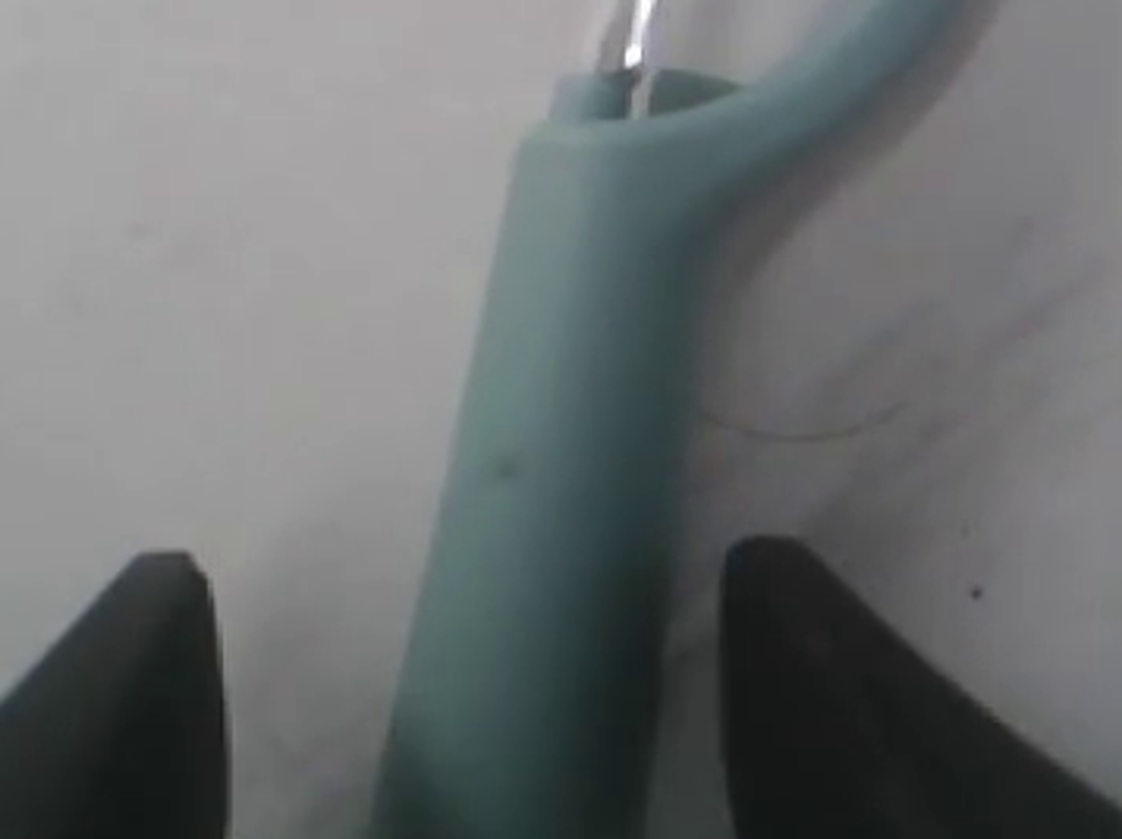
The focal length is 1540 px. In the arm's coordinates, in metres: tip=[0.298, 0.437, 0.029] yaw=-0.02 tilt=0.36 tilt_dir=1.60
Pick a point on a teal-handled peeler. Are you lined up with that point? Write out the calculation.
Teal-handled peeler: pixel (542, 608)
Spot straight below the gripper: (464, 688)
Error right in the picture ≈ 0.006 m
Error up in the picture ≈ 0.007 m
Picture right, in the arm's axes = (cos(yaw), sin(yaw)) = (cos(-0.02), sin(-0.02)) = (1.000, -0.020)
Picture up, in the arm's axes = (-sin(yaw), cos(yaw)) = (0.020, 1.000)
Move = error right × picture right + error up × picture up = 0.006 × (1.000, -0.020) + 0.007 × (0.020, 1.000) = (0.006, 0.007) m
New position = tip + move = (0.298, 0.437) + (0.006, 0.007) = (0.304, 0.444) m
Length of the move = √(0.006² + 0.007²) = 0.009 m
Lined up (within 0.02 m)? 0.009 < 0.02, so yes
